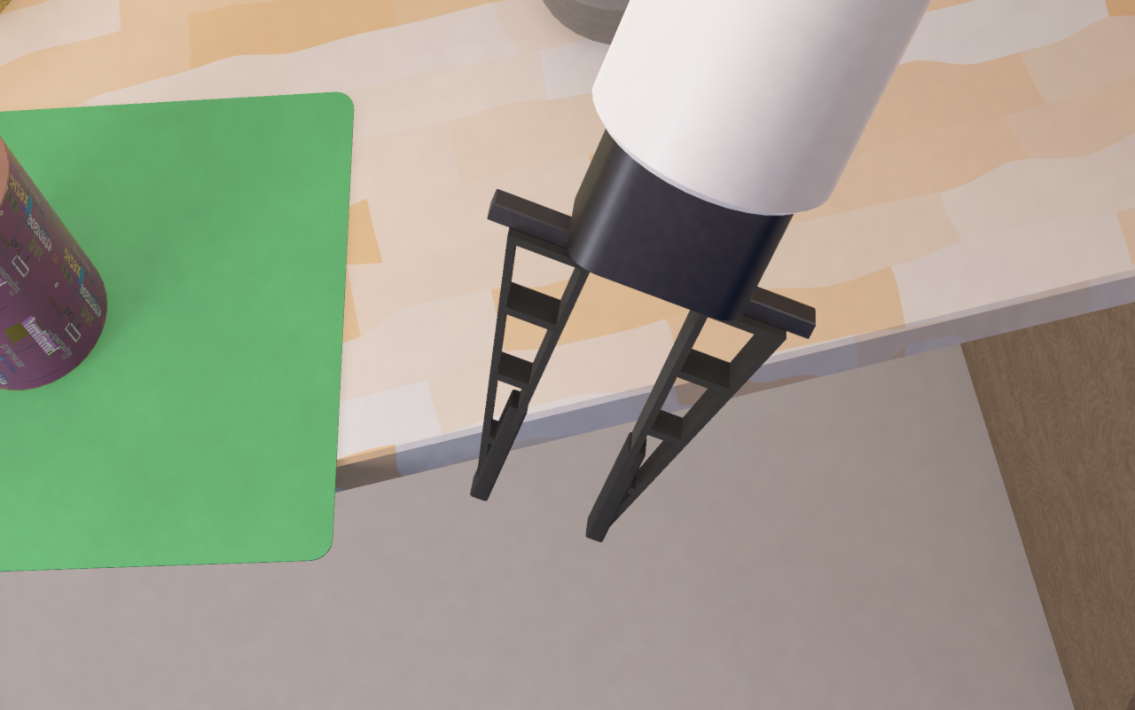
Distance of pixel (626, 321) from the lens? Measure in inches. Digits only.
33.7
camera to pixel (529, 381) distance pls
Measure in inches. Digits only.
26.0
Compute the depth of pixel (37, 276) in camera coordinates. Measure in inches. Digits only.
32.0
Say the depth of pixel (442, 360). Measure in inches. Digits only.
33.8
